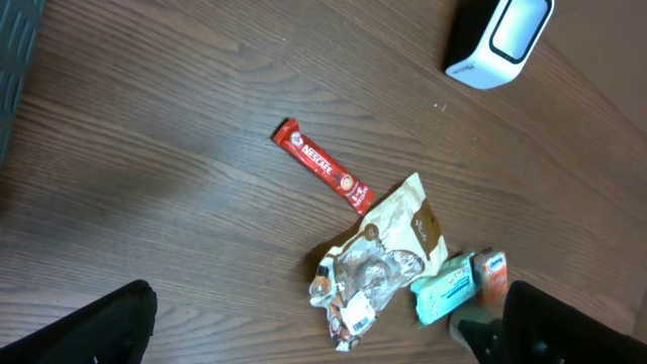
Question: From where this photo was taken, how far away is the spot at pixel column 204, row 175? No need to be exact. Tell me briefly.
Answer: The camera is 34 cm from the spot at pixel column 204, row 175.

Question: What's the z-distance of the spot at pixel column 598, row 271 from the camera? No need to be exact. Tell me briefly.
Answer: 73 cm from the camera.

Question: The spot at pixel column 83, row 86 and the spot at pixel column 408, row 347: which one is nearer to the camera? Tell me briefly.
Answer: That's the spot at pixel column 83, row 86.

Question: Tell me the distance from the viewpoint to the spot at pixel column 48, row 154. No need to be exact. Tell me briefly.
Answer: It's 28 cm away.

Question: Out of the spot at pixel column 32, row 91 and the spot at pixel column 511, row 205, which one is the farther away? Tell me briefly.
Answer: The spot at pixel column 511, row 205, it's more distant.

